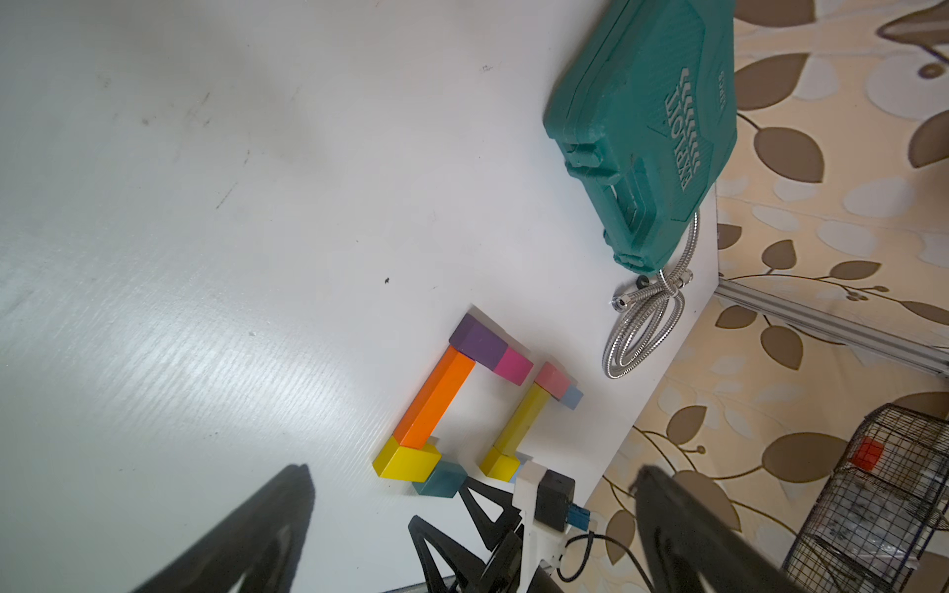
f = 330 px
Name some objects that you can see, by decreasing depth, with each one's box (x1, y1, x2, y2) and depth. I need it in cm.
- metal shower hose: [603, 211, 699, 379]; 52.8 cm
- pink block: [534, 362, 572, 400]; 40.2 cm
- yellow block: [494, 383, 552, 456]; 39.6 cm
- pink block: [494, 346, 533, 385]; 34.0 cm
- orange block: [393, 345, 475, 449]; 28.5 cm
- purple block: [449, 314, 508, 371]; 28.5 cm
- yellow block: [373, 437, 441, 482]; 28.3 cm
- green plastic tool case: [544, 0, 736, 274]; 25.8 cm

